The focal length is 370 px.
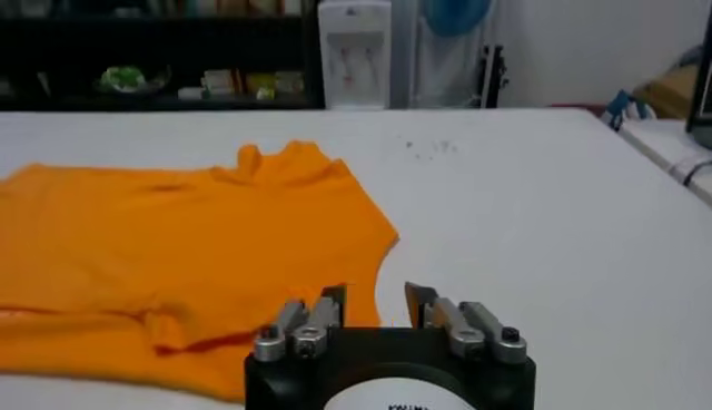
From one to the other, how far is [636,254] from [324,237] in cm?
31.6

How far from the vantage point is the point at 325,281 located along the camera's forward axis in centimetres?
34.1

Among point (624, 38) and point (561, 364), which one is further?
point (624, 38)

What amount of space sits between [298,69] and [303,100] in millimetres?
278

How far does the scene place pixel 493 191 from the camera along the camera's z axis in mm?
468

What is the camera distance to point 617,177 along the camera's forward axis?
48.4 centimetres

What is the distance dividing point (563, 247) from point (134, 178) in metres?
0.550

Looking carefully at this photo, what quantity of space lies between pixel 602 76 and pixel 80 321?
226.7 centimetres

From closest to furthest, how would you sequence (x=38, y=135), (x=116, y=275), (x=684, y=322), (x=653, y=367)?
1. (x=653, y=367)
2. (x=684, y=322)
3. (x=116, y=275)
4. (x=38, y=135)

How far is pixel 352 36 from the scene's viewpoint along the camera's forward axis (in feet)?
4.945

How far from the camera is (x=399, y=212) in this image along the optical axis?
43.5 centimetres

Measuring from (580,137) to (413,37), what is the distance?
1178 millimetres

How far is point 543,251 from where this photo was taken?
37.3 cm

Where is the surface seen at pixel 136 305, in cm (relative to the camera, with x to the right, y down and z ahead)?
(-19.5, 8.4, 31.9)

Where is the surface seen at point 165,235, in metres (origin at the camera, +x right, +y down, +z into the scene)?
(-0.216, 0.029, 0.407)

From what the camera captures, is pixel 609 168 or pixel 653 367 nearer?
pixel 653 367

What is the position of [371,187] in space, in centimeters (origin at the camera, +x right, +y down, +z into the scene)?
(1.4, -2.8, 48.2)

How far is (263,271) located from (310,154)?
0.241m

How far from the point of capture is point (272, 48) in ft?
6.278

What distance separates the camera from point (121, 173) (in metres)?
0.528

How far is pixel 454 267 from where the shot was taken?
35.7 cm

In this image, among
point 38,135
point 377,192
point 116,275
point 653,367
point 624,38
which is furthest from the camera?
point 624,38

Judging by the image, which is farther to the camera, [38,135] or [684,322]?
[38,135]
